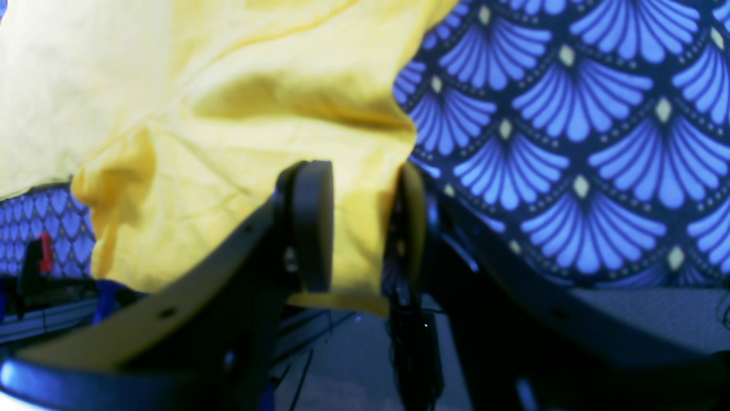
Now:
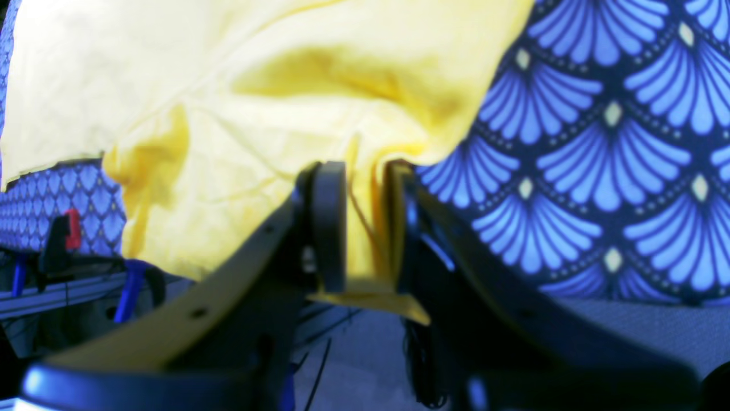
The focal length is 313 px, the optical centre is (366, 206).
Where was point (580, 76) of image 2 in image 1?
[481, 98]
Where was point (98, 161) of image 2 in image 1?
[67, 185]
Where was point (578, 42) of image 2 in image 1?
[477, 70]
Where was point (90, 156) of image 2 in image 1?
[60, 180]
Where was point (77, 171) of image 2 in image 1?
[48, 195]
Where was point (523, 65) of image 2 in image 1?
[437, 89]
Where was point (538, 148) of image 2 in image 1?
[452, 159]
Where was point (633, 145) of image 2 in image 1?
[525, 154]
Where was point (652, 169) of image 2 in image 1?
[540, 174]
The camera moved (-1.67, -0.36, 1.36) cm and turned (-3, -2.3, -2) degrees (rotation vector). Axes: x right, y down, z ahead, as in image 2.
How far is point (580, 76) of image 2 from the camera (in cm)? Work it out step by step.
Same point in image 1: (481, 98)
Lens distortion: small
Without the rotation = (481, 98) rotated by (3, 2.3, 2) degrees = (502, 82)
Disparity in x = 502 − 580 = -78 px
Pixels from centre = 502 − 366 = 136 px
Depth = (focal length × move right − pixels from centre × move ahead) ÷ disparity = (313 × (-1.67) − 136 × 1.36) ÷ (-78) = (-522.71 − 184.96) ÷ (-78) = -707.67 ÷ (-78) = 9.1 cm
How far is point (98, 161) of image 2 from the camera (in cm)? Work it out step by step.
Same point in image 1: (67, 185)
Lens distortion: small
Without the rotation = (67, 185) rotated by (3, 2.3, 2) degrees = (90, 160)
Disparity in x = 90 − 98 = -8 px, too small to triangulate
Depth by eye ≈ 24.1 cm
